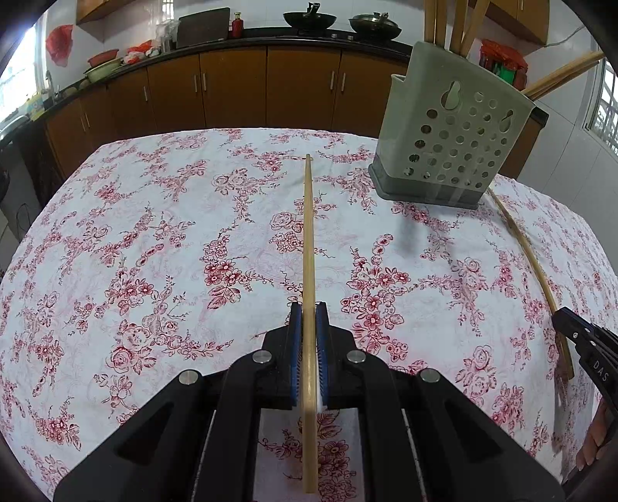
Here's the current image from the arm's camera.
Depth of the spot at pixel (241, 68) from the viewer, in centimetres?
I'd say 93.9 centimetres.

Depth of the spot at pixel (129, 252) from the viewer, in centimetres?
I'd say 14.3 centimetres.

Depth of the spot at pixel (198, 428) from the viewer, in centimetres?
I'd say 5.0 centimetres.

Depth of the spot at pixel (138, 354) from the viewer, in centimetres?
I'd say 10.0 centimetres.

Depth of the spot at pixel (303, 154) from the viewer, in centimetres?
I'd say 24.0 centimetres.

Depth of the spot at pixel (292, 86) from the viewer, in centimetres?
I'd say 103.3 centimetres.

